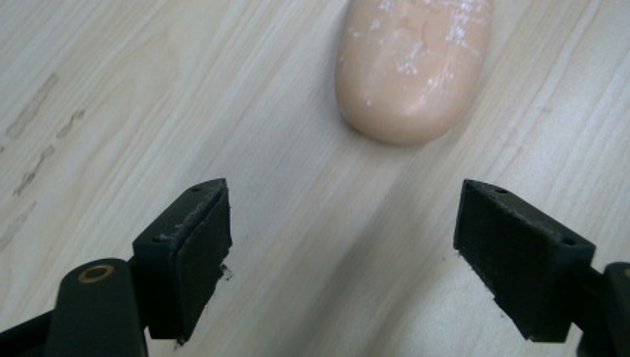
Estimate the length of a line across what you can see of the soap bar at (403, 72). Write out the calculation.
Actual size ≈ 5.5 cm
Edge pixels: (336, 72), (479, 72)
Size in pixels = 479 − 336 = 143 px
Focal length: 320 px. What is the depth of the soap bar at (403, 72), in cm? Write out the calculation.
Depth = focal length × actual size ÷ size in pixels = 320 × 5.5 ÷ 143 = 12.3 cm
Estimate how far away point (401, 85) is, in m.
0.12
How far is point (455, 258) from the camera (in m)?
0.13
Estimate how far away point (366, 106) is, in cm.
12.5
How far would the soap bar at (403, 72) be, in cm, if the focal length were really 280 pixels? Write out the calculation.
Depth = focal length × actual size ÷ size in pixels = 280 × 5.5 ÷ 143 = 10.8 cm
